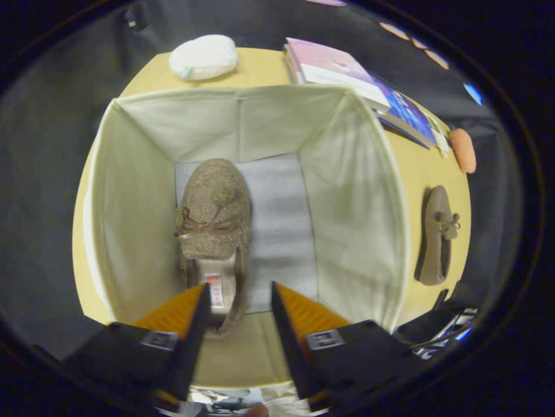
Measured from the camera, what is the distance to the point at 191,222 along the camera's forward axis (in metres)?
0.17

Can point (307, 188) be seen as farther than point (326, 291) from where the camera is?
Yes

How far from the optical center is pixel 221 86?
0.30m

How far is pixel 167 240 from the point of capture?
0.18 metres

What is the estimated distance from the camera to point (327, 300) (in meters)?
0.21

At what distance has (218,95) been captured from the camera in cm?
11.1

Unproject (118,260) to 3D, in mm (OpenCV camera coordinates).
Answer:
(-105, 40, 89)

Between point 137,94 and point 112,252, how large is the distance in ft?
0.43

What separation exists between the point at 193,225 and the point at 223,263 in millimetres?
79

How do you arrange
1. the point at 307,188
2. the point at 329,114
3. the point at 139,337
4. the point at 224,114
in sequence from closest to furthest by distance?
the point at 139,337
the point at 224,114
the point at 329,114
the point at 307,188

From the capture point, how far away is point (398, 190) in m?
0.11

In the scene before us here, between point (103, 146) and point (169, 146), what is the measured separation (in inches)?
4.04

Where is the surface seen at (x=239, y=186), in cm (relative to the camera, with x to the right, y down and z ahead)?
(-4.2, -2.9, 20.8)

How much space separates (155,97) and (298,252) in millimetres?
253

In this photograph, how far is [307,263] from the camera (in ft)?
0.82

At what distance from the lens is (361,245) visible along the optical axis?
15.8 cm

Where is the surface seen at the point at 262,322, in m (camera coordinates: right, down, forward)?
(-0.014, 0.182, 0.219)

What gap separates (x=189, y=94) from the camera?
10.2 centimetres

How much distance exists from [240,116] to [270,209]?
14.6 cm

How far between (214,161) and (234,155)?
1.22 inches

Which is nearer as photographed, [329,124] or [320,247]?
[329,124]

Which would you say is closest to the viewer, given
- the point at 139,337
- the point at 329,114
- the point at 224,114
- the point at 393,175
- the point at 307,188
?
the point at 139,337

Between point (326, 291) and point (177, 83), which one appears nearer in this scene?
point (326, 291)
